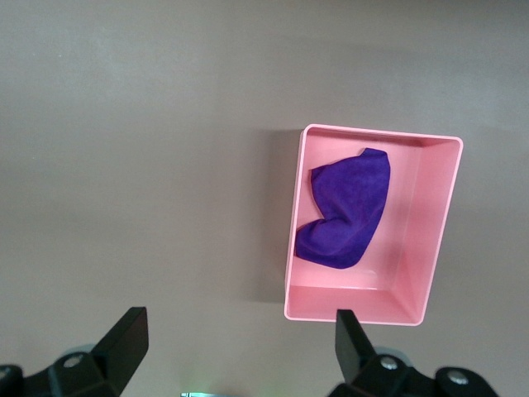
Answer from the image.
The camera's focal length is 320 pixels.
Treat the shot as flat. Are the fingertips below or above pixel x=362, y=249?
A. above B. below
B
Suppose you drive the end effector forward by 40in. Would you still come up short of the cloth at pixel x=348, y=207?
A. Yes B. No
B
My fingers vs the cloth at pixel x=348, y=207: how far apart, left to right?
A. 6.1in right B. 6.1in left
A
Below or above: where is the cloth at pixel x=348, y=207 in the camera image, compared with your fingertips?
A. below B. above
B
